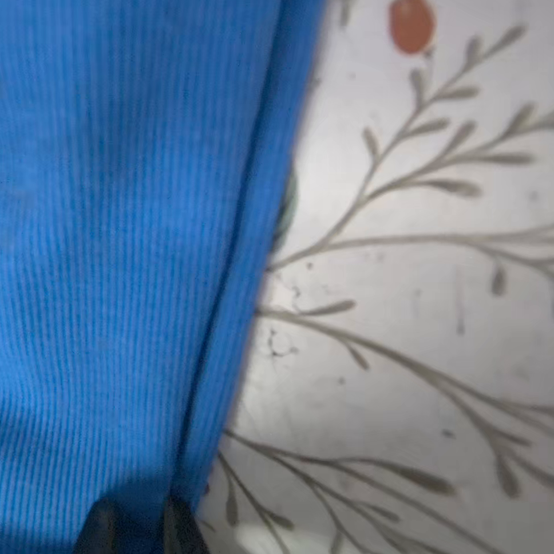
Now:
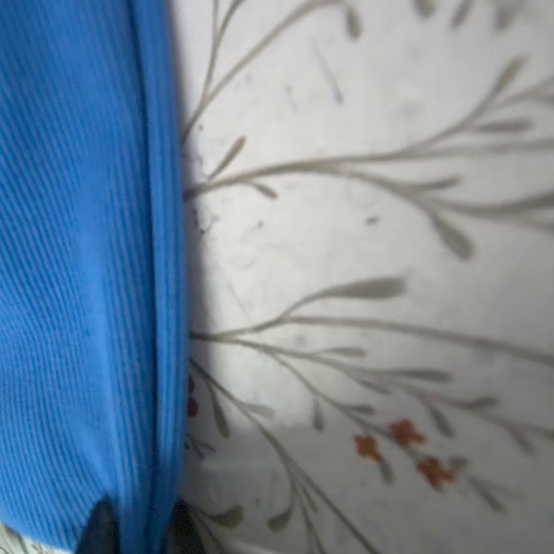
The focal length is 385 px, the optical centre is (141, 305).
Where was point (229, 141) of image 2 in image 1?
[336, 296]
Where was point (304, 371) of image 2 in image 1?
[337, 510]
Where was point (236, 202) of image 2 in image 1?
[322, 350]
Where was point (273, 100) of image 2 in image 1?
[399, 292]
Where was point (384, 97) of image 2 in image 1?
[500, 353]
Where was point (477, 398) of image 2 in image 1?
out of view
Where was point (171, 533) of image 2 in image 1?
on the gripper
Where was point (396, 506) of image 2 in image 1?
out of view
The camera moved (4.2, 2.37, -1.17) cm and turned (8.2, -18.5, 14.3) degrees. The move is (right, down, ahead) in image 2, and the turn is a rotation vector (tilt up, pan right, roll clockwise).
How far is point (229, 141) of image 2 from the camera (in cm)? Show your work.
Match in image 1: (336, 296)
Lens distortion: small, but non-square pixels can throw off triangulation
Depth ≈ 6.9 cm
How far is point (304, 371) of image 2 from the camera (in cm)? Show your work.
Match in image 1: (337, 510)
Lens distortion: small, but non-square pixels can throw off triangulation
Depth ≈ 6.5 cm
